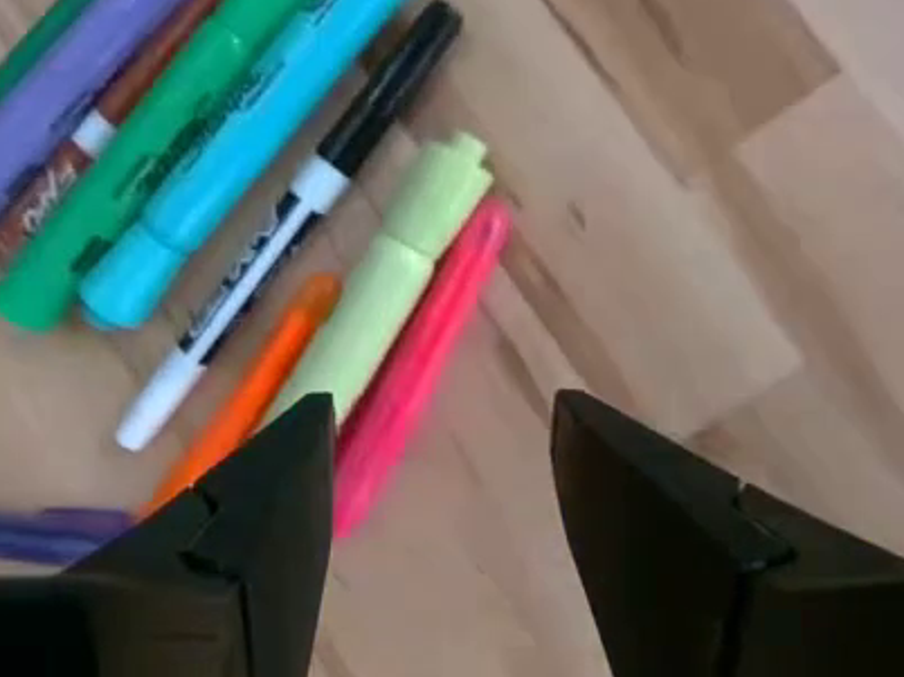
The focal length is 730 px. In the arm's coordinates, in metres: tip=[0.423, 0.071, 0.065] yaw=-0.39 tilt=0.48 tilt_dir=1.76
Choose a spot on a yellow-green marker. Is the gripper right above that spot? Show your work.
Yellow-green marker: at (387, 284)
Going straight down, the gripper lands at: (503, 382)
Gap right in the image ≈ -0.024 m
Gap up in the image ≈ 0.022 m
Image right, in the arm's axes = (cos(yaw), sin(yaw)) = (cos(-0.39), sin(-0.39)) = (0.925, -0.380)
Image up, in the arm's axes = (-sin(yaw), cos(yaw)) = (0.380, 0.925)
Move = gap right · image right + gap up · image up = -0.024 · (0.925, -0.380) + 0.022 · (0.380, 0.925) = (-0.014, 0.029) m
Goal = tip + move = (0.423, 0.071) + (-0.014, 0.029) = (0.409, 0.100) m
Length of the move = √((-0.014)² + 0.029²) = 0.032 m
Lined up (within 0.02 m)? 0.032 ≥ 0.02, so no
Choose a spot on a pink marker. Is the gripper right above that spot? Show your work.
Pink marker: at (432, 349)
Going straight down, the gripper lands at: (503, 382)
Gap right in the image ≈ -0.016 m
Gap up in the image ≈ 0.007 m
Image right, in the arm's axes = (cos(yaw), sin(yaw)) = (cos(-0.39), sin(-0.39)) = (0.925, -0.380)
Image up, in the arm's axes = (-sin(yaw), cos(yaw)) = (0.380, 0.925)
Move = gap right · image right + gap up · image up = -0.016 · (0.925, -0.380) + 0.007 · (0.380, 0.925) = (-0.012, 0.013) m
Goal = tip + move = (0.423, 0.071) + (-0.012, 0.013) = (0.411, 0.084) m
Length of the move = √((-0.012)² + 0.013²) = 0.018 m
Lined up (within 0.02 m)? 0.018 < 0.02, so yes
